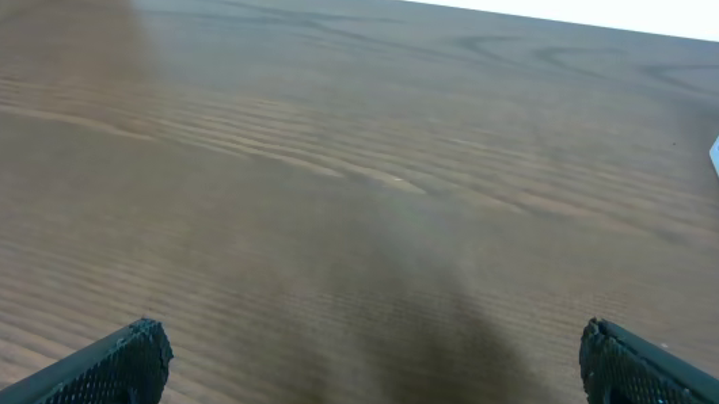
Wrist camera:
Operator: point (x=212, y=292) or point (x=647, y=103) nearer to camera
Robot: It's point (x=212, y=292).
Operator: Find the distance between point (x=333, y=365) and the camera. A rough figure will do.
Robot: 0.23 metres from the camera.
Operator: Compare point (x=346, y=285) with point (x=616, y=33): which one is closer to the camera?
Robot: Point (x=346, y=285) is closer.
